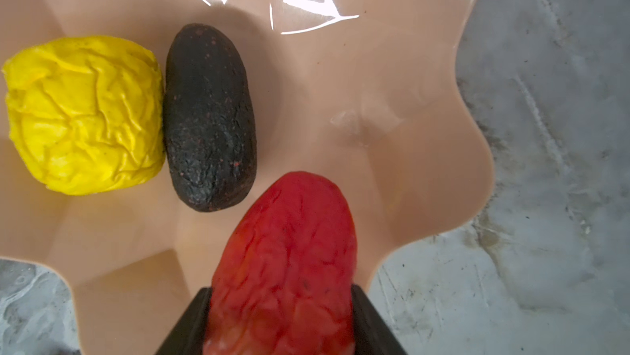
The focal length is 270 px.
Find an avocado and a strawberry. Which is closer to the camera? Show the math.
Avocado: pixel (209, 126), depth ≈ 12.5 cm
Strawberry: pixel (278, 330), depth ≈ 7.0 cm
Compare the depths: 7.0 < 12.5
Closer: strawberry
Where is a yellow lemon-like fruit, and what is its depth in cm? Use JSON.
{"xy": [84, 98], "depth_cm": 10.3}
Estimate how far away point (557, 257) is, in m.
0.177
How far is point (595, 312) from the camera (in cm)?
18.0
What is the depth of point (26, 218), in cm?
13.2
